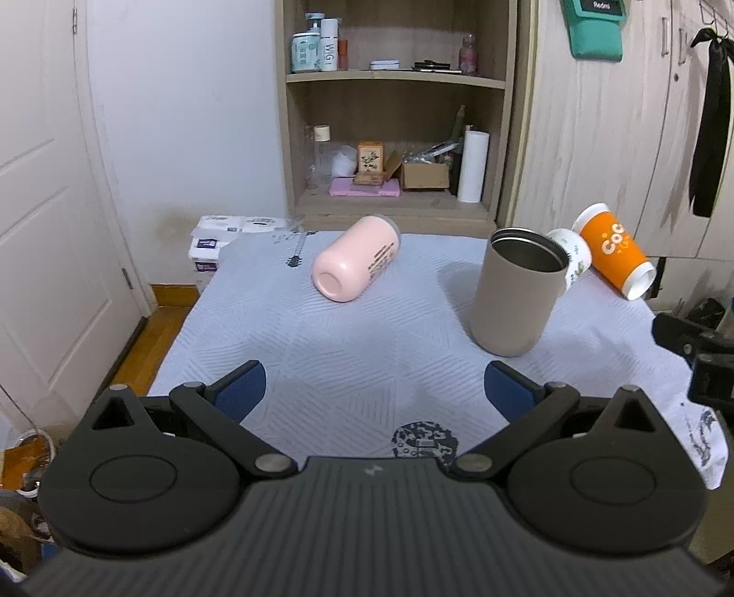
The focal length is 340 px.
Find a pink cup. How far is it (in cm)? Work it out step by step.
Pixel: (356, 260)
Edges: (337, 239), (376, 275)
Size in pixels = √((376 − 337)² + (275 − 239)²) = 53 px
Physical size ≈ 5.7 cm
Depth = focal length × physical size ÷ size in pixels = 340 × 5.7 ÷ 53 = 36.6 cm
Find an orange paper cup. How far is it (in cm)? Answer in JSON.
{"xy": [613, 253], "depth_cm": 38.2}
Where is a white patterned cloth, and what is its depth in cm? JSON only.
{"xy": [367, 340], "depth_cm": 32.4}
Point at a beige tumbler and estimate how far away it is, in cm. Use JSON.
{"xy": [519, 292], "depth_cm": 25.7}
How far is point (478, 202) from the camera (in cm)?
81.5
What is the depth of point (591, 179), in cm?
63.0
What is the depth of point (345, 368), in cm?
29.5
